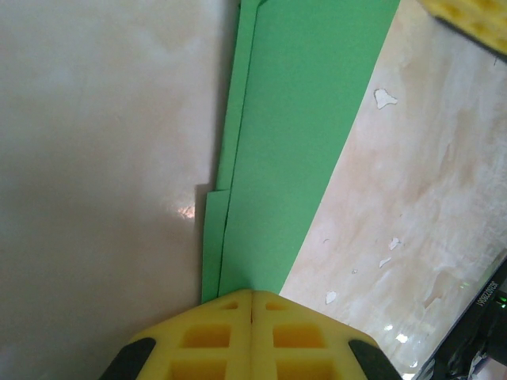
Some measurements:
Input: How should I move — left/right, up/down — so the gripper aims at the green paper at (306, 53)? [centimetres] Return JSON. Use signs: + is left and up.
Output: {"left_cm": -1.4, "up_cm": 6.9}
